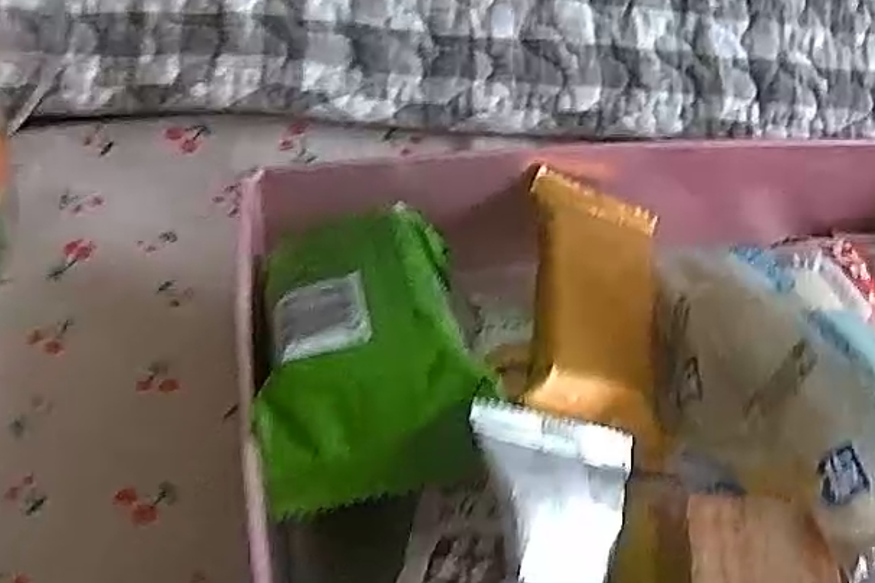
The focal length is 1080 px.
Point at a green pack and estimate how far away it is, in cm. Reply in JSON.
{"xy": [364, 364], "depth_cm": 23.2}
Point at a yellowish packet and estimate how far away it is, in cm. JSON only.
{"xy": [594, 305], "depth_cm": 28.1}
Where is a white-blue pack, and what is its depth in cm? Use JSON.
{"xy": [833, 407], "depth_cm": 23.1}
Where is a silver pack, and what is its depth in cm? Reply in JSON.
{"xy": [552, 544], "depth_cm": 21.6}
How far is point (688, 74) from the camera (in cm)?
38.1
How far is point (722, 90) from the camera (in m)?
0.380
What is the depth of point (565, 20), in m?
0.376
